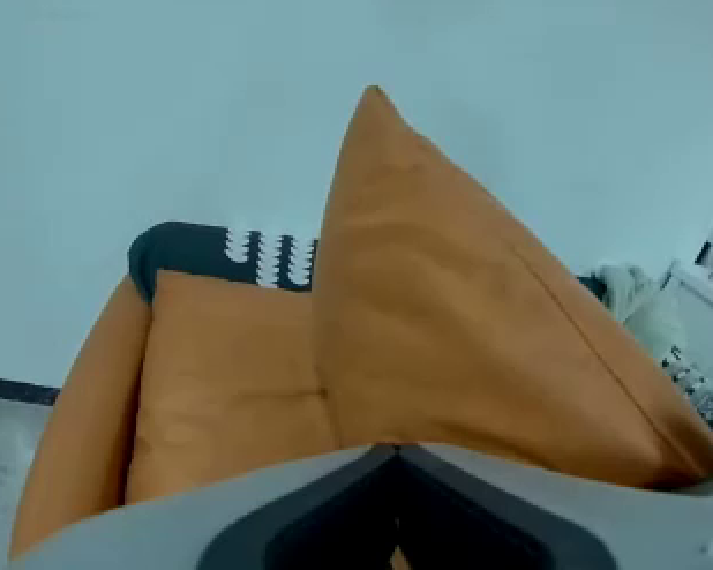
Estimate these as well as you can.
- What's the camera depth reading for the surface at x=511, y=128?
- 74.7 centimetres
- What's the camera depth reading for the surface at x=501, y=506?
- 6.6 centimetres
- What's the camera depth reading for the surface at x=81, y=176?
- 59.3 centimetres
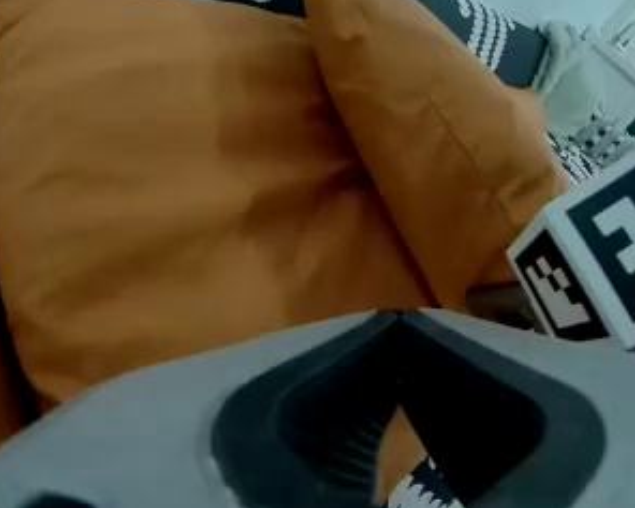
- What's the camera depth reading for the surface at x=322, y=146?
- 29.5 centimetres
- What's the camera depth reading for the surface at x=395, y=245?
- 30.4 centimetres
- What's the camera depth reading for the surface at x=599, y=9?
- 84.1 centimetres
